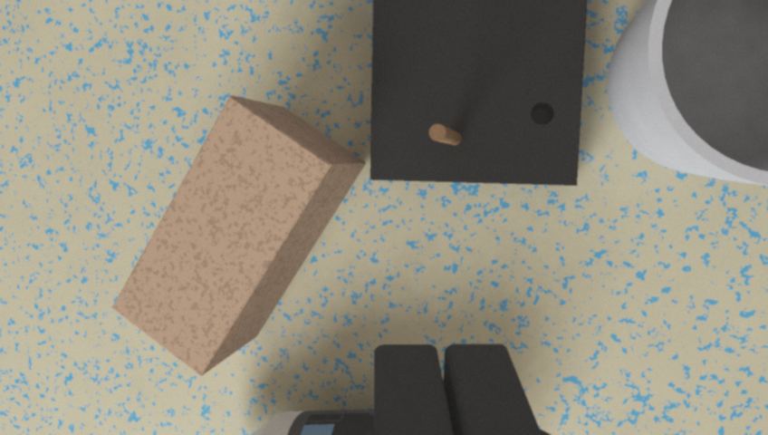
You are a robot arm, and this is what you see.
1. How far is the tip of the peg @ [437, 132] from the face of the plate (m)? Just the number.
0.063
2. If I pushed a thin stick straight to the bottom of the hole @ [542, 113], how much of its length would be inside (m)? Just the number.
0.009
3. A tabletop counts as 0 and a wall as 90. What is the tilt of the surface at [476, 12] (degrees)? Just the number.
0
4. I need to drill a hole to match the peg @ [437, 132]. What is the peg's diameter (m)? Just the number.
0.006
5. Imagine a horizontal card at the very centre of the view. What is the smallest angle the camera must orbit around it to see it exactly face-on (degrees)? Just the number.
14
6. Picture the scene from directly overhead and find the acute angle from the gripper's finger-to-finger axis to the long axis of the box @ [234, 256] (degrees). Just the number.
57
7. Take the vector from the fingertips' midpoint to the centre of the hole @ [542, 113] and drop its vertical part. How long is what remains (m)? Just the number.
0.062
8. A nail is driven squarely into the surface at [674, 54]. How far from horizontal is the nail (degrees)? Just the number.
90
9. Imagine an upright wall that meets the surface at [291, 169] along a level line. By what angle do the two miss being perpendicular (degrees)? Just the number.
0
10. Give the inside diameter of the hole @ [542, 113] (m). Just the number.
0.010
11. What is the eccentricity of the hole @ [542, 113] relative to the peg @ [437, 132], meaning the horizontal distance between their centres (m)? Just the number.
0.039
